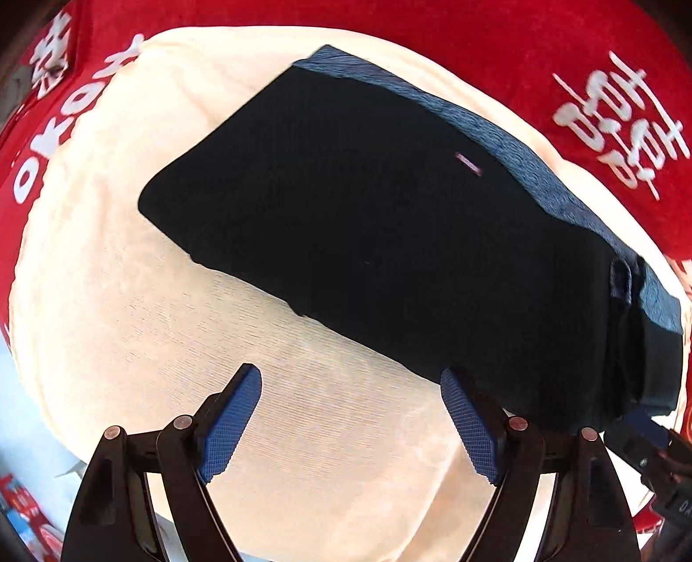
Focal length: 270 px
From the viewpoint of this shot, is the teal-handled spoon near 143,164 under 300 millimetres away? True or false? Not visible
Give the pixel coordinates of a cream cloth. 128,324
